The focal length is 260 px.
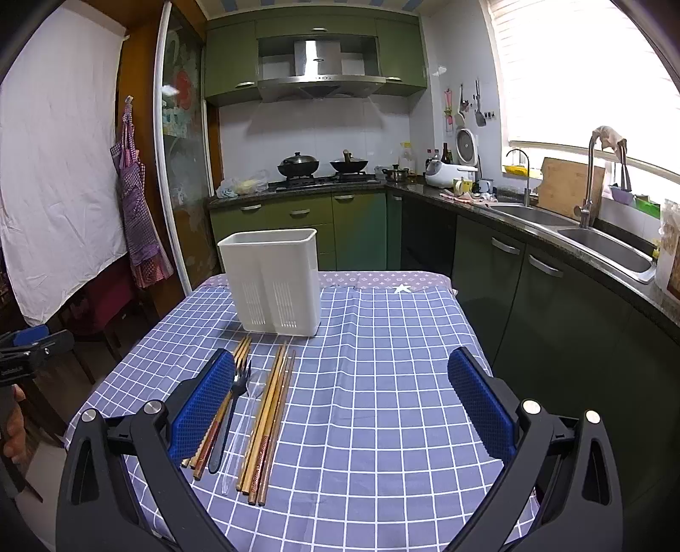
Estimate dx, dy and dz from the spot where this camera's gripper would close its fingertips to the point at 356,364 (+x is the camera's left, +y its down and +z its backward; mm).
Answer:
(-25, 80, -221)

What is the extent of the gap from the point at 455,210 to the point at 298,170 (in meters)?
1.265

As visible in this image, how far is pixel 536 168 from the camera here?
102.8 centimetres

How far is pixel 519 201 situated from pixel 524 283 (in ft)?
2.309

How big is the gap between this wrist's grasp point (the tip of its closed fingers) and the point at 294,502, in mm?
179

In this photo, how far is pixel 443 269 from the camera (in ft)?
3.969

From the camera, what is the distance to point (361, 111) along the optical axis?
2021 millimetres

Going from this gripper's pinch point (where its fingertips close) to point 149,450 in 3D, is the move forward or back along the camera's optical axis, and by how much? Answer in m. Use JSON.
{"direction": "back", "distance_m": 0.084}

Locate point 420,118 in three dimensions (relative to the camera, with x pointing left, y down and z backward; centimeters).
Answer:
(-72.6, -142.6, -190.9)

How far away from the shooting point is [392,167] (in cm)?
210.1

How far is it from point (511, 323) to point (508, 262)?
208 mm

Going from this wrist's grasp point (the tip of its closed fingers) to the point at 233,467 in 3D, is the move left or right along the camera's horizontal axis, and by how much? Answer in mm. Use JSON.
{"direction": "left", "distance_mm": 109}

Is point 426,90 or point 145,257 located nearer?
point 145,257

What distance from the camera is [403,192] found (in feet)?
4.905

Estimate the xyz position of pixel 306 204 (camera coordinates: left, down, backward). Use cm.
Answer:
(22.0, -53.3, -176.9)

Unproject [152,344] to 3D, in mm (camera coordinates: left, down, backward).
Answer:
(350, 121, -394)

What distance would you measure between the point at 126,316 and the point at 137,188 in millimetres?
776

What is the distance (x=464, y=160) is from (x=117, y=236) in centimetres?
217.0

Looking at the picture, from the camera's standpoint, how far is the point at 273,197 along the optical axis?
171.5cm

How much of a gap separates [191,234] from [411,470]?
1.613 metres

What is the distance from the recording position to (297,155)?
1853 millimetres

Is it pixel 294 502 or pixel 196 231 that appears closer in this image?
pixel 294 502

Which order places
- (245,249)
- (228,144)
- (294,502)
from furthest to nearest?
(228,144) → (245,249) → (294,502)

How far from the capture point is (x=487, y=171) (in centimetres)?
139.4

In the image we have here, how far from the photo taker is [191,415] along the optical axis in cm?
7.0

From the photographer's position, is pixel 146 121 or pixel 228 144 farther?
pixel 228 144

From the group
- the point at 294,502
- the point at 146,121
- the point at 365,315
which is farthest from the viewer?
the point at 146,121
